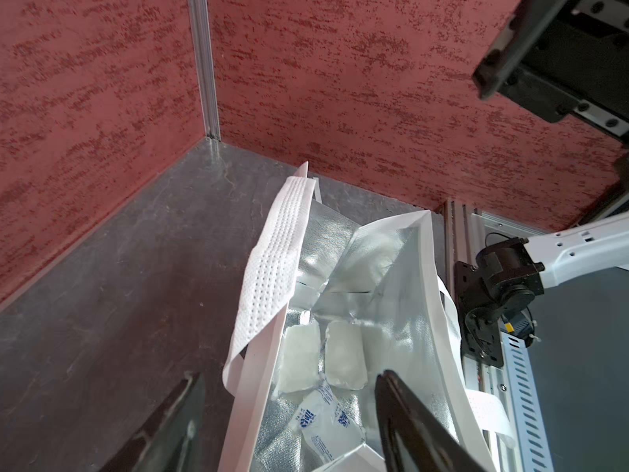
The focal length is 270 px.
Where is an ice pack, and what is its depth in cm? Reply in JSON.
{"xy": [344, 351], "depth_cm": 40.4}
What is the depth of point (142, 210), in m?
0.59
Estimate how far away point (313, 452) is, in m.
0.34
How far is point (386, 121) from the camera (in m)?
0.66
